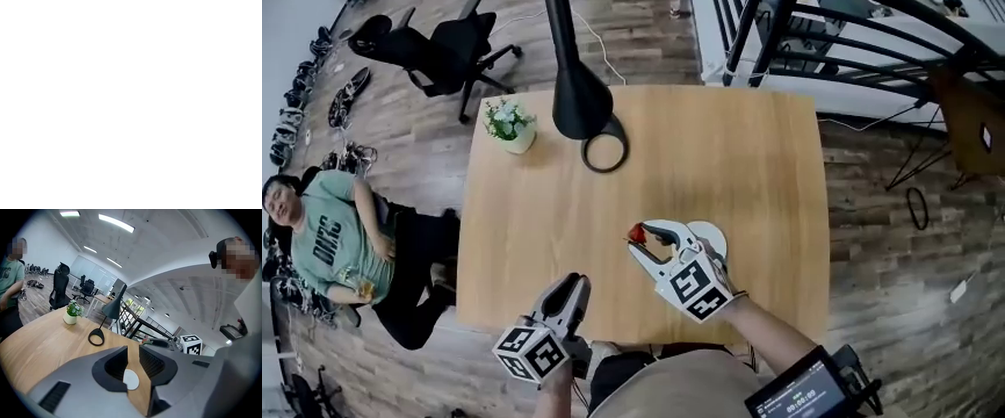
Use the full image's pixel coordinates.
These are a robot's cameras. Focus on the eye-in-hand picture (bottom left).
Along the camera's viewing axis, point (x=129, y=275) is 4.8 metres out.
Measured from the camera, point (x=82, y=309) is 0.4 metres away.
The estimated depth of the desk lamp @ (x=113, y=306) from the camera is 0.4 metres.
